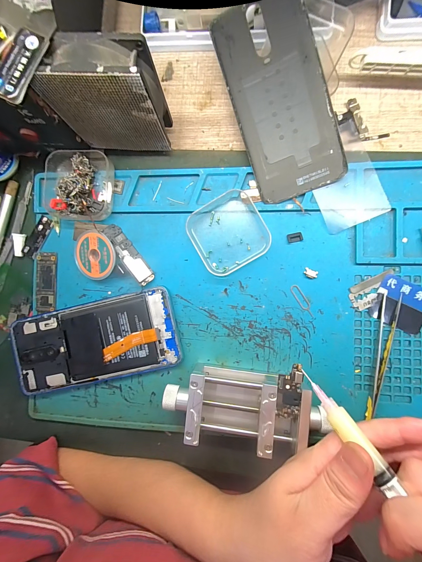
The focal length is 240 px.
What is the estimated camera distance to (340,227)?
21.0 centimetres

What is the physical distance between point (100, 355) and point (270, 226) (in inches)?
7.86

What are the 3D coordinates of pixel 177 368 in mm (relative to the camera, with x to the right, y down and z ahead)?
(-32, 84, 228)

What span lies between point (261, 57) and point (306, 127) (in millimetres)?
69

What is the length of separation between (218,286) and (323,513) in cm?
16.5

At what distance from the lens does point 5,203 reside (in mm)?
242

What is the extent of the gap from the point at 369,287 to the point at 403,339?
53 mm

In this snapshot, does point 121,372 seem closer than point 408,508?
No

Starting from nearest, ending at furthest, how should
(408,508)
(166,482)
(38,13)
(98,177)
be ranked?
(408,508) → (38,13) → (166,482) → (98,177)

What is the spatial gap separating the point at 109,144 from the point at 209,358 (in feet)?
0.73

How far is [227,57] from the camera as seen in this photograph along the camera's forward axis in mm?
203

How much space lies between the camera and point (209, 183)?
0.735ft

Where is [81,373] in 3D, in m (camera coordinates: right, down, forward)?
(-0.124, 0.089, 0.229)

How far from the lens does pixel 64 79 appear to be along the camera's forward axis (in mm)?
151

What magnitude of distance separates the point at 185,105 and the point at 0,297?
0.27 metres

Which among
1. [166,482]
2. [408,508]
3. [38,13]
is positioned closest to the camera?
[408,508]

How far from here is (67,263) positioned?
0.787 feet

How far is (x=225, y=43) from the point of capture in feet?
0.66

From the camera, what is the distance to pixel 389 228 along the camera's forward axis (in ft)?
0.69

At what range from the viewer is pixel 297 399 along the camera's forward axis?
186 millimetres

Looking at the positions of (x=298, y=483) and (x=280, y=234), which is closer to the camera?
(x=298, y=483)

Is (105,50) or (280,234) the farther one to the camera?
(280,234)

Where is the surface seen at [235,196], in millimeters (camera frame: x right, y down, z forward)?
(23, -78, 220)
